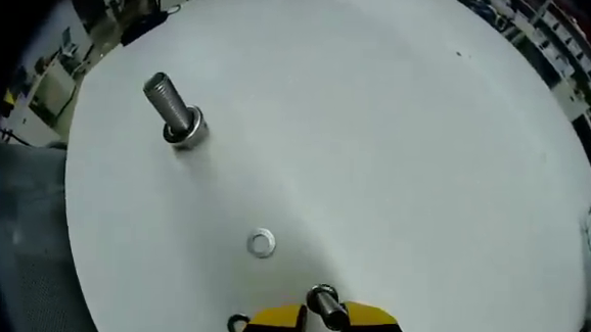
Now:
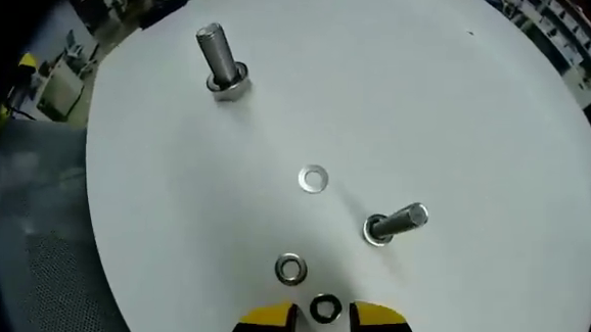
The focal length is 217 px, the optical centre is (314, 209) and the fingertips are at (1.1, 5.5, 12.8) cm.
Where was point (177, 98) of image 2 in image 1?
[137, 138]
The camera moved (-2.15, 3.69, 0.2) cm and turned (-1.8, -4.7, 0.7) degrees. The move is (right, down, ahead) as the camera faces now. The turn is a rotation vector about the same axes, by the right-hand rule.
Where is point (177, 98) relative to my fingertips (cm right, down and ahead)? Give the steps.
In image 1: (137, 138)
Lens distortion: too large to triangulate
Estimated depth: about 15.8 cm
Right of the camera: about -13.2 cm
Down from the camera: about -10.7 cm
From the fingertips = (right, down, depth) - fingertips = (-13.2, -10.7, 15.8) - (1.1, 5.5, 12.8) = (-14.3, -16.2, 3.0) cm
Between the fingers? no
